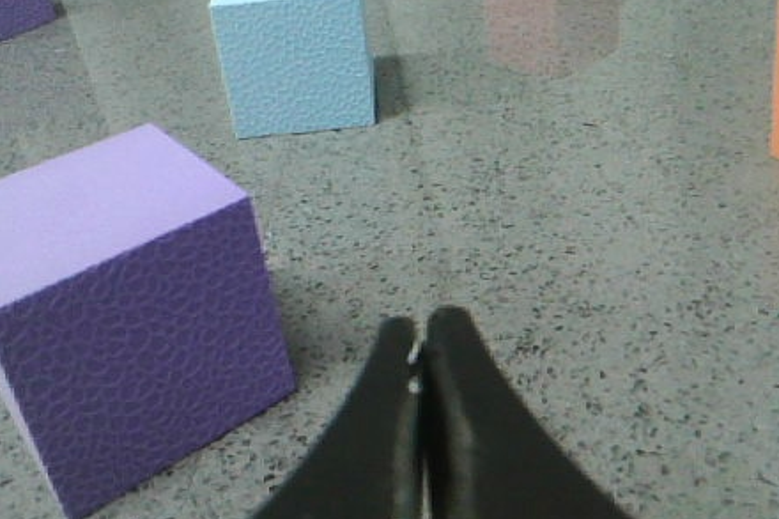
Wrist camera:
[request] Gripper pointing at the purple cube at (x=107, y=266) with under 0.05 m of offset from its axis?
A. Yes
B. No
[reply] B
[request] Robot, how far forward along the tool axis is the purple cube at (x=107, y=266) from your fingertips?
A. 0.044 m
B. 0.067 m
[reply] B
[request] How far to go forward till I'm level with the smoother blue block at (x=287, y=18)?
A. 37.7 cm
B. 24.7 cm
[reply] B
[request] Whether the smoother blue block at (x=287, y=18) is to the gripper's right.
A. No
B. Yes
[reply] A
